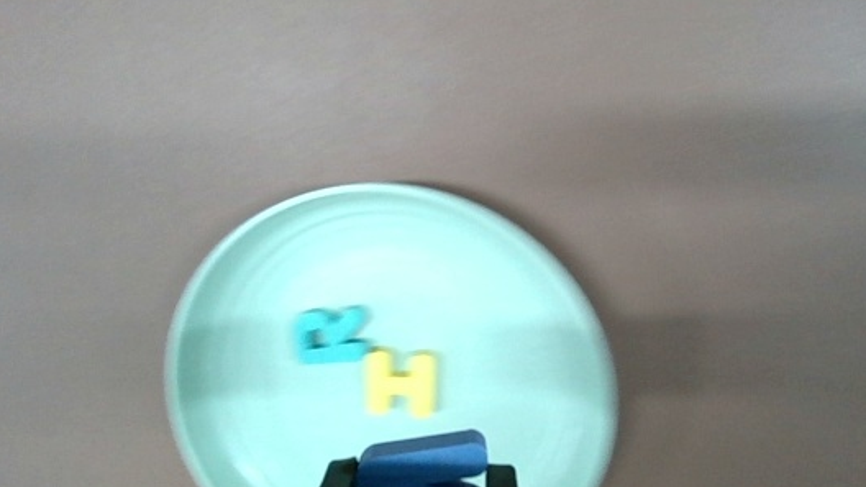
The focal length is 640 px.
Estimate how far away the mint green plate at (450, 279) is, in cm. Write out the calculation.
Real span ≈ 19.7 cm
Edges: (166, 361), (608, 354)
Span in the image = sqrt((608 - 166)^2 + (361 - 354)^2) = 442 px
Depth = focal length * real span / span in the image = 640 * 19.7 / 442 = 28.5 cm
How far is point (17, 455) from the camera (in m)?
0.343
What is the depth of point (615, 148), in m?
0.269
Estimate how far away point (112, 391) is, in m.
0.326
